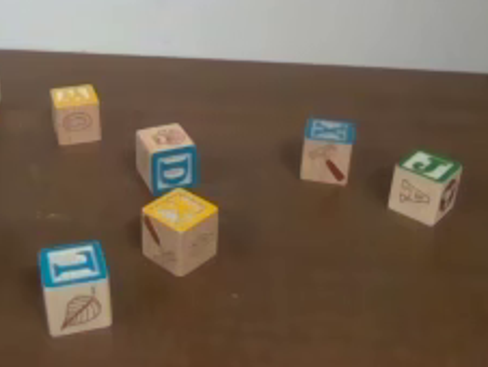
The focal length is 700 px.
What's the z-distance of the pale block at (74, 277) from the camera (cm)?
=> 32.4 centimeters
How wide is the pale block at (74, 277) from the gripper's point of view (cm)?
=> 2.9 centimeters
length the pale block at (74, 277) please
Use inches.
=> 1.6 inches
